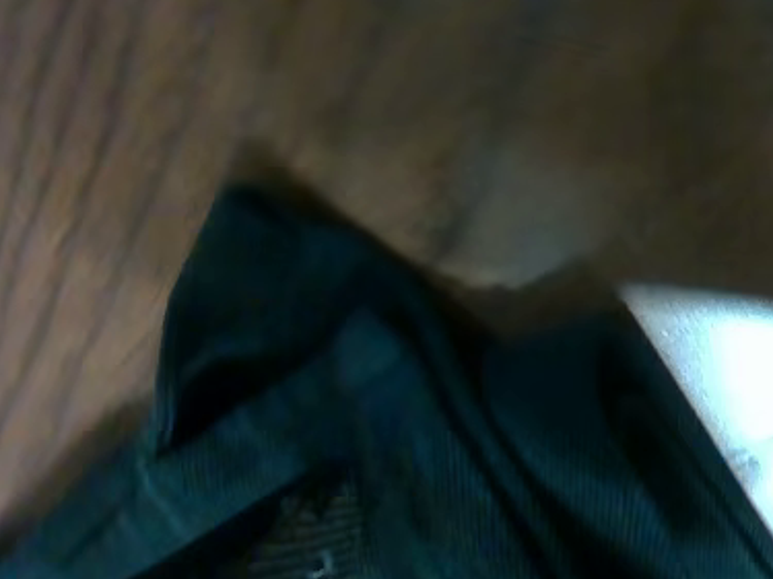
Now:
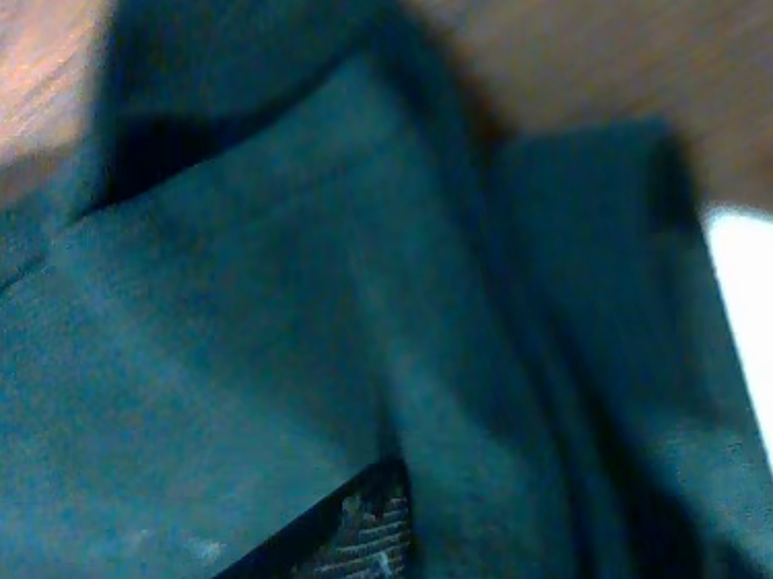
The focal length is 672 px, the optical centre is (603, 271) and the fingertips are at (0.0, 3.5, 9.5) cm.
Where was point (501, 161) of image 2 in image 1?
[484, 366]
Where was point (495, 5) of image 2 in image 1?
[457, 247]
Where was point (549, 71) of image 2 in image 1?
[508, 288]
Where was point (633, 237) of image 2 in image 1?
[594, 409]
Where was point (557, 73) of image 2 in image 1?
[515, 289]
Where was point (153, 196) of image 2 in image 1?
[211, 433]
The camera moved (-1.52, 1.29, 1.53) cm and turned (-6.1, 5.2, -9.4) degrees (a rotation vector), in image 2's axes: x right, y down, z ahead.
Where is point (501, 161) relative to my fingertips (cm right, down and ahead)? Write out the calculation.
Same point in image 1: (484, 366)
Lens distortion: small
Corrected for the turn = (484, 366) rotated by (6.1, -5.2, 9.4) degrees = (413, 269)
Disparity in y = 269 - 161 = 108 px
Pixels from centre = 269 - 271 = -2 px
Depth = (focal length · move down - pixels from centre · move ahead) / disparity = (672 · 1.29 - (-2) · 1.53) / 108 = (866.88 - (-3.06)) / 108 = 869.94 / 108 = 8.1 cm
Right of the camera = (x - centre x) · depth / focal length = (501 - 603) · 8.1 / 672 = -1.2 cm
Down from the camera = (y - centre y) · depth / focal length = (161 - 271) · 8.1 / 672 = -1.3 cm
Offset = (right, down, depth) - fingertips = (-1.2, -1.3, 8.1) - (0.0, 3.5, 9.5) = (-1.2, -4.8, -1.4) cm
Between the fingers? no
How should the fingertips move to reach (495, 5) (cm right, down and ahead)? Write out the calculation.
Same point in image 1: (457, 247)
Lens distortion: small
Corrected for the turn = (457, 247) rotated by (6.1, -5.2, 9.4) degrees = (402, 144)
Disparity in y = 144 - 5 = 139 px
Pixels from centre = 144 - 271 = -127 px
Depth = (focal length · move down - pixels from centre · move ahead) / disparity = (672 · 1.29 - (-127) · 1.53) / 139 = (866.88 - (-194.31)) / 139 = 1061.19 / 139 = 7.6 cm
Right of the camera = (x - centre x) · depth / focal length = (495 - 603) · 7.6 / 672 = -1.2 cm
Down from the camera = (y - centre y) · depth / focal length = (5 - 271) · 7.6 / 672 = -3.0 cm
Offset = (right, down, depth) - fingertips = (-1.2, -3.0, 7.6) - (0.0, 3.5, 9.5) = (-1.2, -6.5, -1.9) cm
Between the fingers? no
